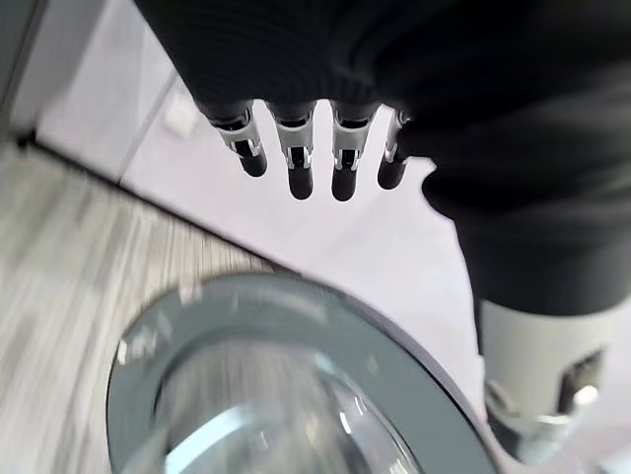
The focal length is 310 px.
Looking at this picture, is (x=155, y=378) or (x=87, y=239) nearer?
(x=155, y=378)

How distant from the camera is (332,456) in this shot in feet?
0.719

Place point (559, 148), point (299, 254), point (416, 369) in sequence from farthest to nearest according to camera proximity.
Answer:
point (299, 254), point (416, 369), point (559, 148)

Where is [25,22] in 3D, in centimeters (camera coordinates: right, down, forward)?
(-36.3, -28.3, 36.1)

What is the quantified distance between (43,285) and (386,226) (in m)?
0.955

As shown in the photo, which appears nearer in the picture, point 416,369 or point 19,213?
point 416,369

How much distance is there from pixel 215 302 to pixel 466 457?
7.97 inches

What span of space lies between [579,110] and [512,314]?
5.1 cm

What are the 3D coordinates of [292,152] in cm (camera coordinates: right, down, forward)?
(-1.6, -5.4, 16.3)

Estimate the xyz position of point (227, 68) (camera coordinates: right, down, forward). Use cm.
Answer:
(-2.3, -4.5, 7.4)

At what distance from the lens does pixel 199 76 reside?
79mm

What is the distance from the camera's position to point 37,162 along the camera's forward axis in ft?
2.531

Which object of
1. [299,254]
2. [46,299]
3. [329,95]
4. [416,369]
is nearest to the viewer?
[329,95]

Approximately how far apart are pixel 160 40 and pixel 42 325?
695 mm

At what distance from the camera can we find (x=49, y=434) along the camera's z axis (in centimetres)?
45.8

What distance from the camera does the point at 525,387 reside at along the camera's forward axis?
0.303 feet

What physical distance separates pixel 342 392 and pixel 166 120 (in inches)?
33.82

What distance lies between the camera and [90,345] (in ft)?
1.955

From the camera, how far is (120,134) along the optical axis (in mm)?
801

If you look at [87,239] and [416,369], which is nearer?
[416,369]

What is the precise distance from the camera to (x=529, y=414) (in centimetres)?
9.7

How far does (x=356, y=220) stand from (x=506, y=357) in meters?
1.152

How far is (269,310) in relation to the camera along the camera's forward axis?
245mm
